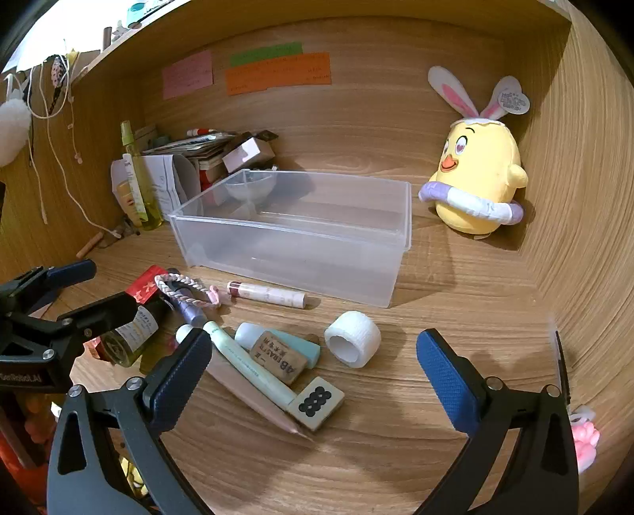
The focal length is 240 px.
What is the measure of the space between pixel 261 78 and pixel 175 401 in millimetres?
487

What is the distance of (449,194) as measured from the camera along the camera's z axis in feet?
0.85

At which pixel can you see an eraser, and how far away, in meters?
(279, 356), 0.166 meters

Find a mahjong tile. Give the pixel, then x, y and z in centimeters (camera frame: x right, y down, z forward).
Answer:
(314, 402), at (0.1, 9.0, 13.9)

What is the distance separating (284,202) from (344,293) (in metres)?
0.20

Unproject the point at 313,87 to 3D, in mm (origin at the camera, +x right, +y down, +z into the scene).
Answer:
(1, -309, 349)

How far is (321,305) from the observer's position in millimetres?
231

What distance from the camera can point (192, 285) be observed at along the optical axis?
233 mm

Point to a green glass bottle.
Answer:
[130, 332]

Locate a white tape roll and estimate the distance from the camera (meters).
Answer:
[352,338], 0.159 meters

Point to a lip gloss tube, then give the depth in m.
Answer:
[269, 295], 0.230 m

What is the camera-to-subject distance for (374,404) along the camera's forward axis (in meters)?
0.15

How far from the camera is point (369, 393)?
157 mm

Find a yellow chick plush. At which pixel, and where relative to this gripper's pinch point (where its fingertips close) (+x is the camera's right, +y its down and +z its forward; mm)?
[479, 182], offset (206, -137, 111)

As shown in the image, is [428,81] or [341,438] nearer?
[341,438]

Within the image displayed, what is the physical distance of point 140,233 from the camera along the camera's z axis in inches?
15.25

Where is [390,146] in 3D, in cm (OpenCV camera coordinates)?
(13.7, -20.6, 38.4)

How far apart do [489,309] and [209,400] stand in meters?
0.28

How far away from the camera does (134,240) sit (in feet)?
1.21

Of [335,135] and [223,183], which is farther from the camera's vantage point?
[335,135]

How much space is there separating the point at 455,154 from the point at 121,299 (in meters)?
0.38

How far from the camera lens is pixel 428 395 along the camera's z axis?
0.15m

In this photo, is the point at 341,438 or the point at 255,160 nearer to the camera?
the point at 341,438
